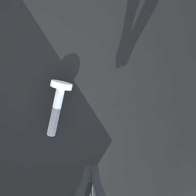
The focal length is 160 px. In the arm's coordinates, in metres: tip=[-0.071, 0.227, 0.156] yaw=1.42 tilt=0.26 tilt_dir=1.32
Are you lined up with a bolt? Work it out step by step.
Bolt: pixel (57, 103)
Going straight down, the gripper lands at: (79, 136)
Gap right in the picture ≈ -0.029 m
Gap up in the picture ≈ 0.062 m
Picture right, in the arm's axes = (cos(yaw), sin(yaw)) = (cos(1.42), sin(1.42)) = (0.150, 0.989)
Picture up, in the arm's axes = (-sin(yaw), cos(yaw)) = (-0.989, 0.150)
Move = gap right · picture right + gap up · picture up = -0.029 · (0.150, 0.989) + 0.062 · (-0.989, 0.150) = (-0.066, -0.019) m
Goal = tip + move = (-0.071, 0.227) + (-0.066, -0.019) = (-0.137, 0.208) m
Distance to move = √((-0.066)² + (-0.019)²) = 0.069 m
Lined up (within 0.02 m)? 0.069 ≥ 0.02, so no
